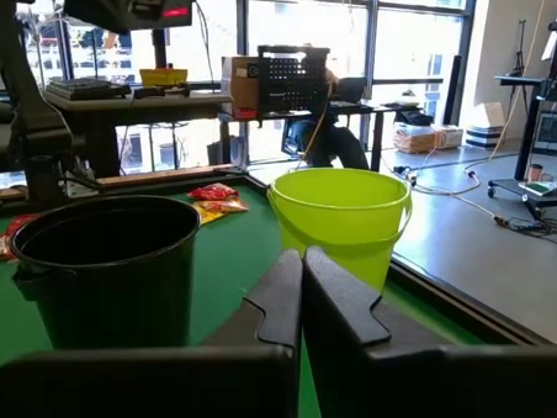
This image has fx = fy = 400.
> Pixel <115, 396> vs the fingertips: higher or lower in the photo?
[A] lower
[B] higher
A
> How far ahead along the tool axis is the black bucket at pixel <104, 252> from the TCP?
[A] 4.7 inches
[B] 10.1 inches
B
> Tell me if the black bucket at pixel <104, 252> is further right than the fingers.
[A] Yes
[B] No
B
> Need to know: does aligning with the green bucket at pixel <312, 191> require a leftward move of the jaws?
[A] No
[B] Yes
A
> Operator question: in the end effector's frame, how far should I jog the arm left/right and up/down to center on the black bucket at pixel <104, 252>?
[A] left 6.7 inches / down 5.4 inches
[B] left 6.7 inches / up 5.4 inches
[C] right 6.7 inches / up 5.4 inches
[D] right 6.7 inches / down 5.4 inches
A
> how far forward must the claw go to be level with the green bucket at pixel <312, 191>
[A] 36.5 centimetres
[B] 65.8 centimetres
A
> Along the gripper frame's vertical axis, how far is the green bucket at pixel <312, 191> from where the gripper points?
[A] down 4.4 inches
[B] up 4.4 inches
A
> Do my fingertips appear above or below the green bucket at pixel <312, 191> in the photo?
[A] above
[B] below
B
